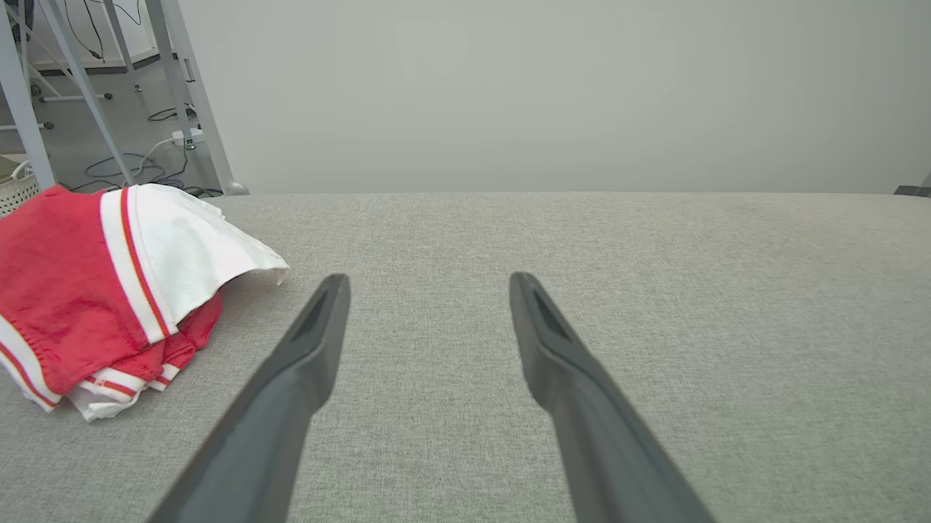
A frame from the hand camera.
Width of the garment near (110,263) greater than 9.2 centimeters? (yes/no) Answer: Yes
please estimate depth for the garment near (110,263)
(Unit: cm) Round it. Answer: Maybe 23 centimeters.
